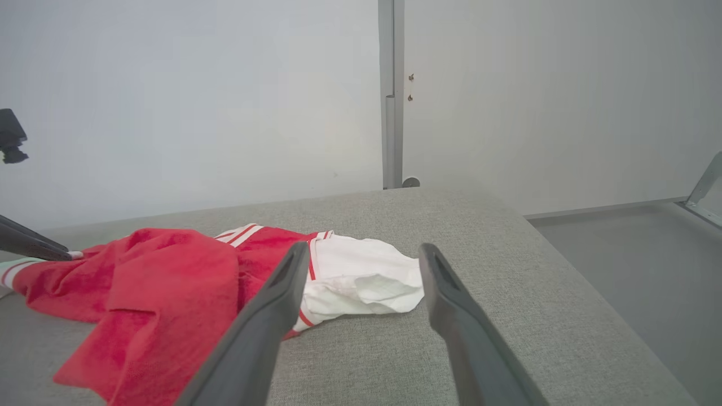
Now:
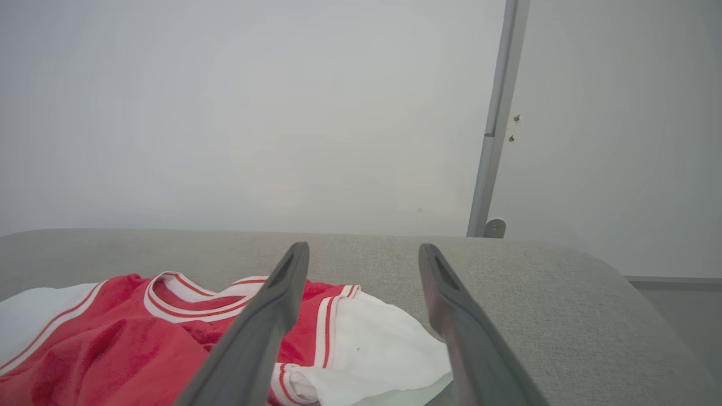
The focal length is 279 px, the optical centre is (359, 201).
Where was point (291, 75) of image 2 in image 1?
[177, 48]
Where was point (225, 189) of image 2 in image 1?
[127, 179]
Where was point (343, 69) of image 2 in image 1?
[232, 37]
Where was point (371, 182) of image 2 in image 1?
[284, 153]
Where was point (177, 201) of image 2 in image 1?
[75, 200]
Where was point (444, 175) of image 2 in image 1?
[352, 137]
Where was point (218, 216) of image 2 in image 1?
[125, 211]
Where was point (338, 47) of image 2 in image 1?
[222, 15]
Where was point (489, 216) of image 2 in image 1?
[404, 173]
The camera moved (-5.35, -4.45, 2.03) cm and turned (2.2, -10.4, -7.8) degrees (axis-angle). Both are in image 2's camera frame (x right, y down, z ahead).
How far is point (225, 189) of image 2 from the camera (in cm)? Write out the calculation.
In image 1: (127, 179)
Lens distortion: small
Corrected for the turn = (127, 179) rotated by (-2.2, 10.4, 7.8) degrees = (206, 167)
Disparity in y = 167 - 189 = -22 px
Pixels from centre = 167 - 201 = -34 px
Depth = (focal length * move down - pixels from centre * move ahead) / disparity = (279 * (-4.45) - (-34) * 2.03) / (-22) = (-1241.55 - (-69.02)) / (-22) = -1172.53 / (-22) = 53.3 cm
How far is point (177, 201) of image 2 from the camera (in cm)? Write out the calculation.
In image 1: (75, 200)
Lens distortion: too large to triangulate
Depth by eye ~ 56.2 cm
